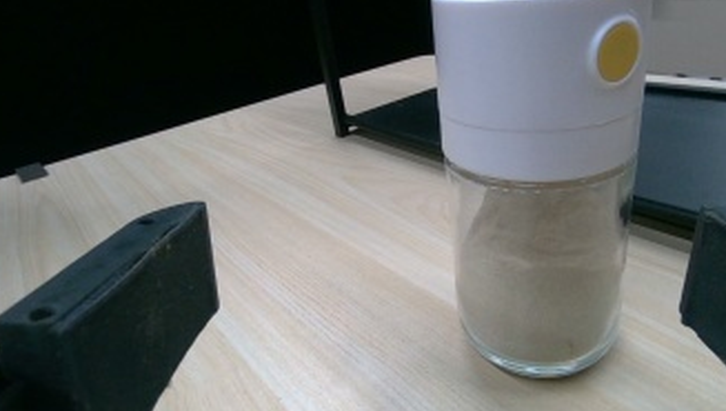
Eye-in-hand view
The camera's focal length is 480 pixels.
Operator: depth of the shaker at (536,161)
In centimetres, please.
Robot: 12.8 cm.
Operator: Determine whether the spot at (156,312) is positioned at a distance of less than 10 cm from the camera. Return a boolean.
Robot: True
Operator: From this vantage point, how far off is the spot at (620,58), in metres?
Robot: 0.112 m.
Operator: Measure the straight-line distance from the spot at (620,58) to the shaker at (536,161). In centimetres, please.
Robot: 3.3 cm.
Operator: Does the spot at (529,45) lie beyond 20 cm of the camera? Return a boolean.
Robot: False
